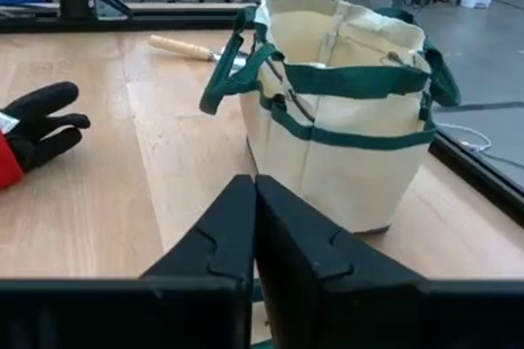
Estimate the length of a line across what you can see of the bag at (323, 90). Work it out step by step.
Real span ≈ 17.0 cm
Endpoints: (230, 38), (427, 149)
Span in the image = sqrt((427 - 230)^2 + (149 - 38)^2) = 226 px
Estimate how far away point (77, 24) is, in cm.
71.5
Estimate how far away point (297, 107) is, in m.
0.282
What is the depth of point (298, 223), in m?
0.076
